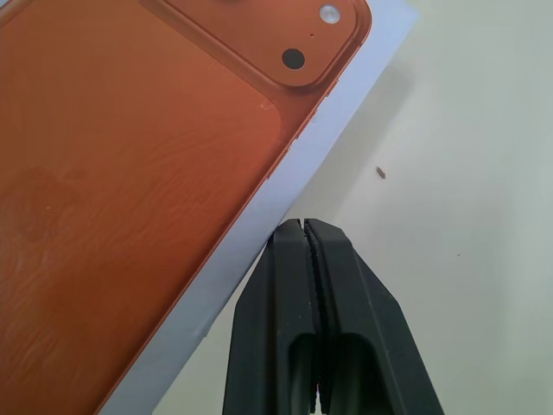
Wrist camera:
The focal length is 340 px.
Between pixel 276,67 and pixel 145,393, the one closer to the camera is pixel 145,393.
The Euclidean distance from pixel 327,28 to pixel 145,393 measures 11.3 cm.
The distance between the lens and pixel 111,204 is 9.0 cm.
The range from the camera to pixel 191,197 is 9.4 cm.
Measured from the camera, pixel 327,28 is 10.6 cm away.
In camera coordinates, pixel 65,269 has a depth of 8.5 cm.
